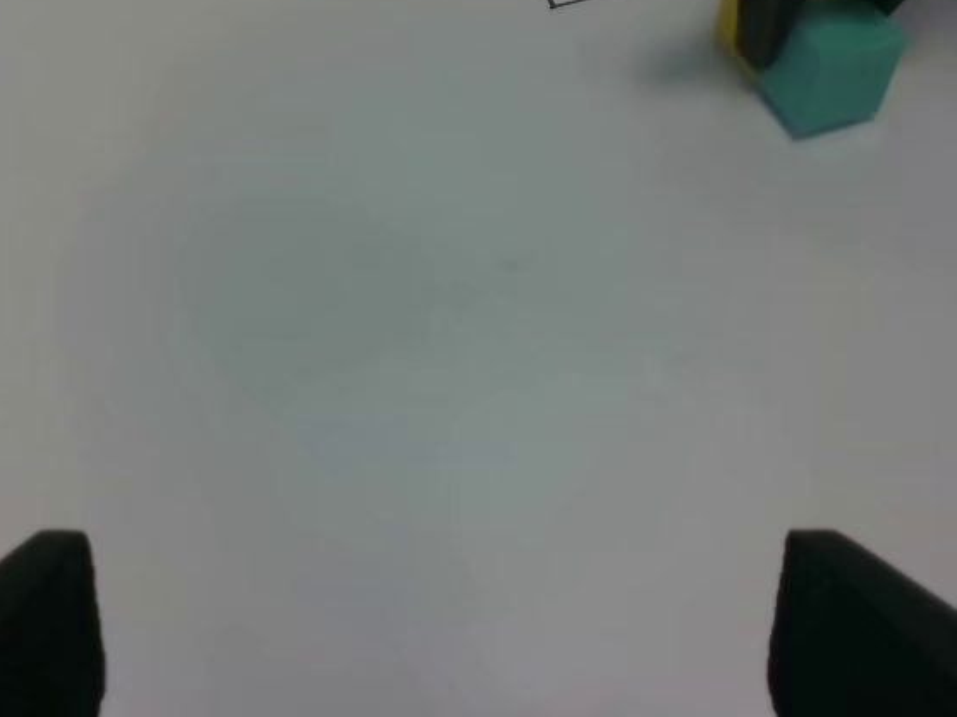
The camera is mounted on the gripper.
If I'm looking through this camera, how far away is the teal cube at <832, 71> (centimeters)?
Approximately 35.5 cm.
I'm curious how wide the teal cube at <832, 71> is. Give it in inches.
Approximately 1.6 in.
